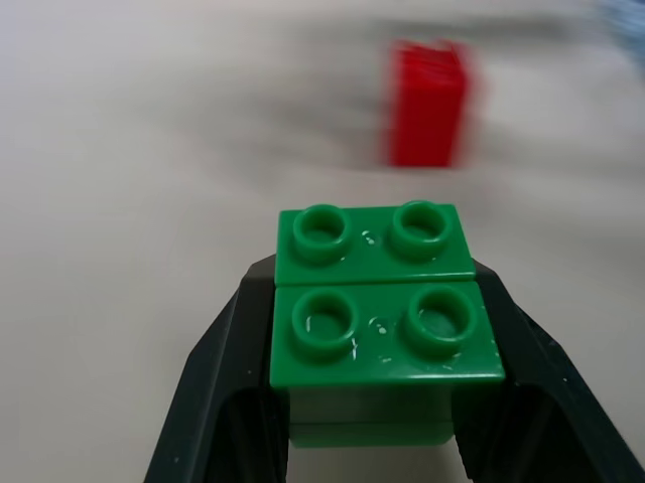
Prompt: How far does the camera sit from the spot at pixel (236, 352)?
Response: Approx. 65 mm

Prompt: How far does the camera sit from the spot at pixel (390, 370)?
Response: Approx. 61 mm

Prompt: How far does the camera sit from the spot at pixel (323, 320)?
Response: Approx. 65 mm

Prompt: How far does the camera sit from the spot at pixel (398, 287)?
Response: Approx. 67 mm

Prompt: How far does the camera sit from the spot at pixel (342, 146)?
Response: Approx. 174 mm

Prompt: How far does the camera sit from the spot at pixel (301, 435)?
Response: Approx. 71 mm

